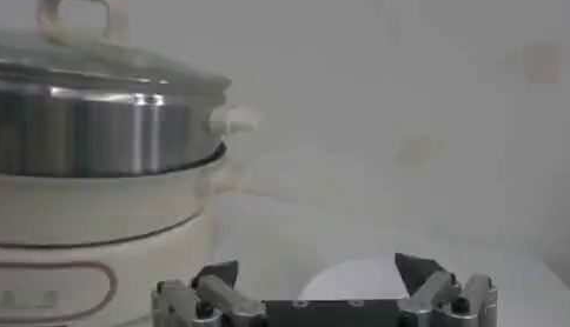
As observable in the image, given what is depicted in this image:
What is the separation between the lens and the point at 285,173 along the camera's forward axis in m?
0.71

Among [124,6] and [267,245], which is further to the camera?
[124,6]

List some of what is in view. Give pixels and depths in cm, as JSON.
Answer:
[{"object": "plate", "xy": [363, 277], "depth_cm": 46.8}, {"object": "steamer", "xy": [63, 117], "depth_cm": 26.8}]

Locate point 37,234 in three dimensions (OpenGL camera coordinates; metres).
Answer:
(-0.178, -0.051, -0.284)

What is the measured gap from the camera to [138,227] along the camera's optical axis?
1.047 feet

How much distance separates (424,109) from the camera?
2.062 ft

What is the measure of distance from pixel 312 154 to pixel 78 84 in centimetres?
46.2

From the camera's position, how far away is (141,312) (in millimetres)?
349

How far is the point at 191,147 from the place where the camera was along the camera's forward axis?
1.121 feet

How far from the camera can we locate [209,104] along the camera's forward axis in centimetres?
35.0

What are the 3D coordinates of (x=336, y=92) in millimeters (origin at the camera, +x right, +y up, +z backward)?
(86, 119, -656)

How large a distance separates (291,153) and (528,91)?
0.39 metres

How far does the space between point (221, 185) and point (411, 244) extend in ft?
1.25

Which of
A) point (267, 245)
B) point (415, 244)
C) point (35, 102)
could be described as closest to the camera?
point (35, 102)

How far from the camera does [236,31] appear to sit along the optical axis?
0.67 m

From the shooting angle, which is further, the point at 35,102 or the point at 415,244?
the point at 415,244

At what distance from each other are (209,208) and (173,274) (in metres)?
0.08

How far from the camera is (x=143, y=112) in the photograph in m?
0.30
